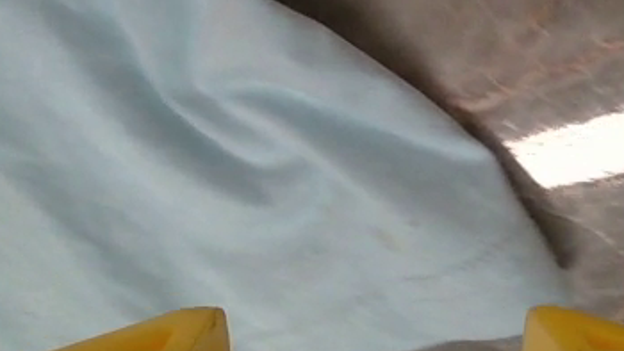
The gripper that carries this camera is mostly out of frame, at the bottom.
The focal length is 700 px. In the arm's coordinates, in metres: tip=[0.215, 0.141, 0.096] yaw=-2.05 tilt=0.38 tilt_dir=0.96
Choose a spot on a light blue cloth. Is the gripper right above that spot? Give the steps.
Light blue cloth: pixel (50, 72)
Spot straight below the gripper: (504, 99)
Error right in the image ≈ -0.136 m
Error up in the image ≈ -0.012 m, after correcting for the viewing angle (in raw pixels, the point is above the landing spot)
Image right, in the arm's axes = (cos(yaw), sin(yaw)) = (cos(-2.05), sin(-2.05)) = (-0.461, -0.887)
Image up, in the arm's axes = (-sin(yaw), cos(yaw)) = (0.887, -0.461)
Move = error right × image right + error up × image up = -0.136 × (-0.461, -0.887) + (-0.012) × (0.887, -0.461) = (0.052, 0.126) m
New position = tip + move = (0.215, 0.141) + (0.052, 0.126) = (0.267, 0.267) m
Length of the move = √(0.052² + 0.126²) = 0.136 m
Lined up (within 0.02 m)? 0.136 ≥ 0.02, so no
